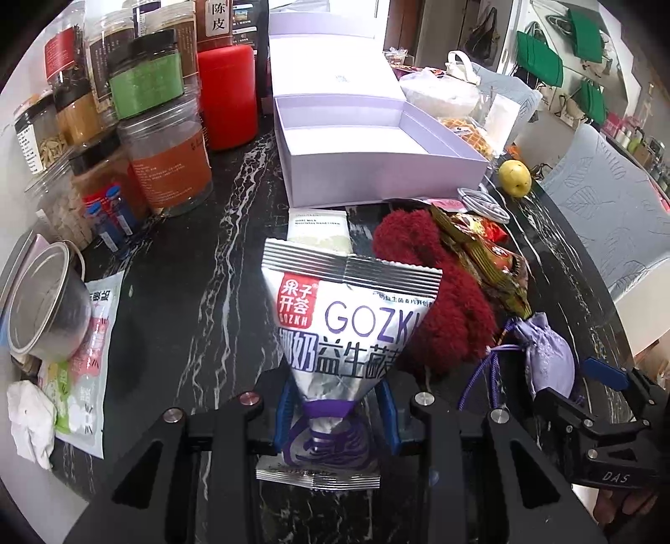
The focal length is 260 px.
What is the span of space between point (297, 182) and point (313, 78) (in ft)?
0.879

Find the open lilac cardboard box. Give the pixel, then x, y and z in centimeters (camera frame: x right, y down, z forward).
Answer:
[377, 159], at (3.9, -10.9, 20.6)

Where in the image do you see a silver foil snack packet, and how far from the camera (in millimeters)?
[351, 335], 81 millimeters

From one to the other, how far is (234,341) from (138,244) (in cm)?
15.5

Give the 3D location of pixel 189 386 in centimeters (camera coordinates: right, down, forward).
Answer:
(-9.0, 6.5, 13.5)

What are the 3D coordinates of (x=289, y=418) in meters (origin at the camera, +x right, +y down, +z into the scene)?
(-0.015, 0.048, 0.081)

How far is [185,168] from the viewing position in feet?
0.635

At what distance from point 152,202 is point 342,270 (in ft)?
0.773

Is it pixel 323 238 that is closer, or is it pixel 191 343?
pixel 191 343

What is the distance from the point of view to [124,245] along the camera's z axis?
18.7 cm

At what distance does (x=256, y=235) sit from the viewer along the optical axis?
212mm

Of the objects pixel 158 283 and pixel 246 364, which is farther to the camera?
pixel 158 283

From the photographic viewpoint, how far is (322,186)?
0.218m

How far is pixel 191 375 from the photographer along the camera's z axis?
139 mm

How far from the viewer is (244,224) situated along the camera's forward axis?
21.9 centimetres

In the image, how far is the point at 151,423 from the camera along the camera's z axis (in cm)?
11.5

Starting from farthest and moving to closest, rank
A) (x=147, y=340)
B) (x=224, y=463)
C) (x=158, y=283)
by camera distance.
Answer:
(x=158, y=283) > (x=147, y=340) > (x=224, y=463)

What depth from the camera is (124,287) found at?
16.9 centimetres

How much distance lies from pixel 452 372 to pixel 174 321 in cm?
19.7
